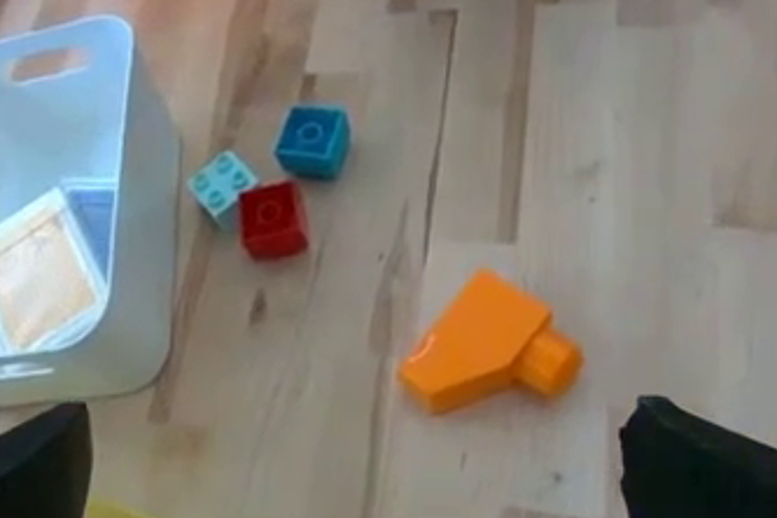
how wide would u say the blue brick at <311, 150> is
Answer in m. 0.039 m.
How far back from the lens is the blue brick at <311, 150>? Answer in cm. 41.0 cm.
